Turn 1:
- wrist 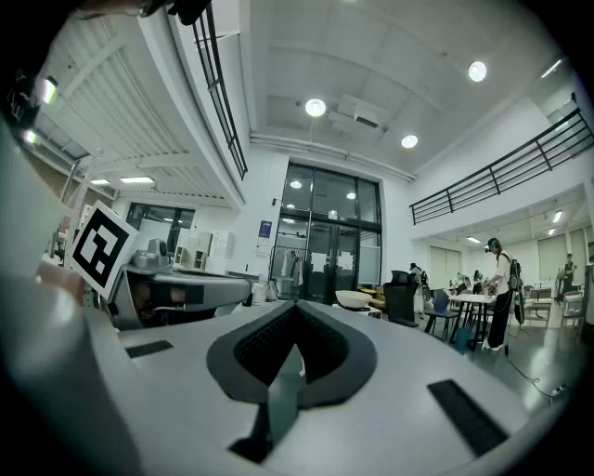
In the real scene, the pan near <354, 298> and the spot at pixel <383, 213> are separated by 4.4 m, point to point.
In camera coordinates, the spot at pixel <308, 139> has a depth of 4.3 m.
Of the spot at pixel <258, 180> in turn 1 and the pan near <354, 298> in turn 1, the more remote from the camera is the spot at pixel <258, 180> in turn 1.
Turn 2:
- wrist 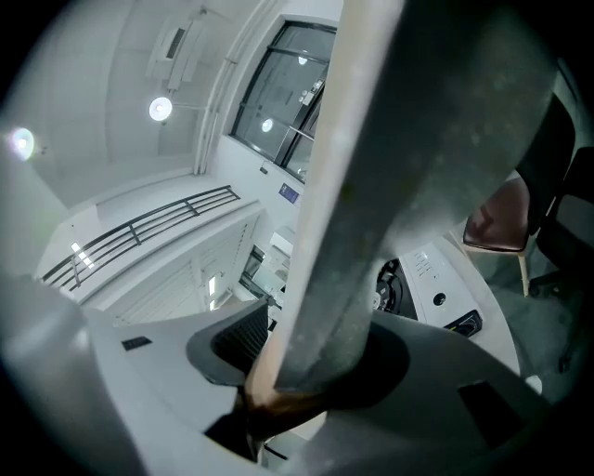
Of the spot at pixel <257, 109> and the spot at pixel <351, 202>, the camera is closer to the spot at pixel <351, 202>.
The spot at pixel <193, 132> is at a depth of 3.2 m.
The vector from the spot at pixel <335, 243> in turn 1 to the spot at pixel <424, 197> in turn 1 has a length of 3.6 m.
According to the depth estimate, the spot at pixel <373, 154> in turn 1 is 4.5 m from the camera.
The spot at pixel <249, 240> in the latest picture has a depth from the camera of 4.2 m.
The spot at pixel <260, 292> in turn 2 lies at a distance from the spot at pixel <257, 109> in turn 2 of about 6.5 m.
